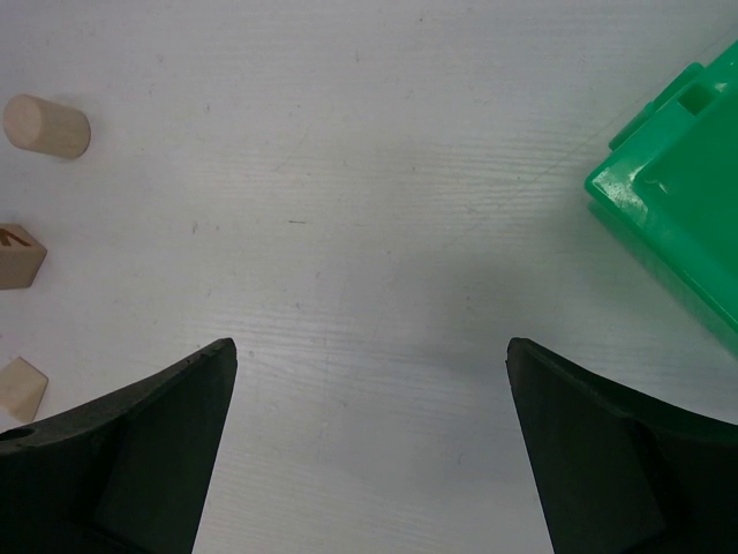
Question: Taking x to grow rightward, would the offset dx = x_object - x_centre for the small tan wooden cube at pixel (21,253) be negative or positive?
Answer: negative

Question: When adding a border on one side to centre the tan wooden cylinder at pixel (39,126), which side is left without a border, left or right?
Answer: right

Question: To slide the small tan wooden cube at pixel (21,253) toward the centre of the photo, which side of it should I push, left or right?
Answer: left

